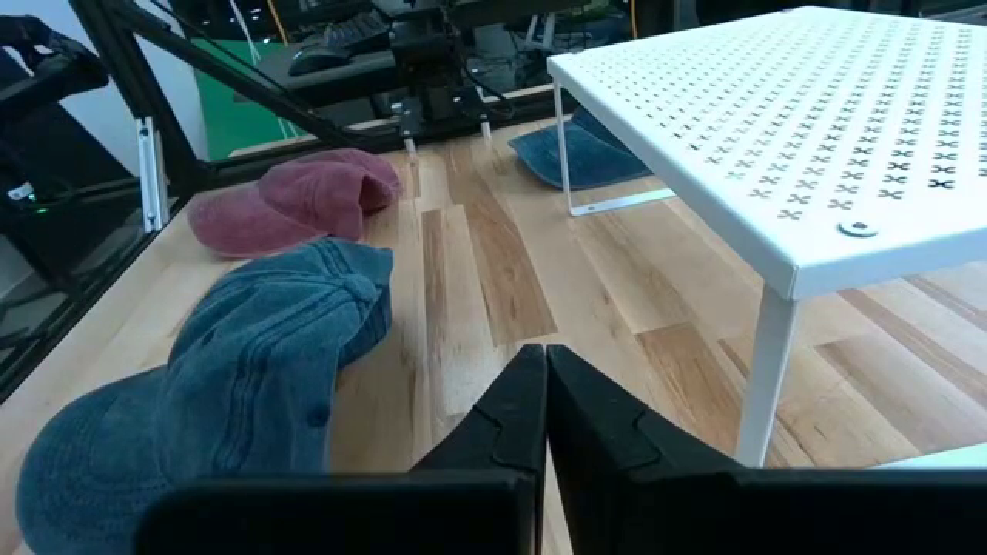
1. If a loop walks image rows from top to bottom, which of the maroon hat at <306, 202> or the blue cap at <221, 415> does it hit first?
the maroon hat
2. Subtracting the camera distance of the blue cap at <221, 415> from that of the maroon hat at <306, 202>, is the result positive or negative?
positive
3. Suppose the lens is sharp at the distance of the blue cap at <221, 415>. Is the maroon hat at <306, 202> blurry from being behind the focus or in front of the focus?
behind the focus
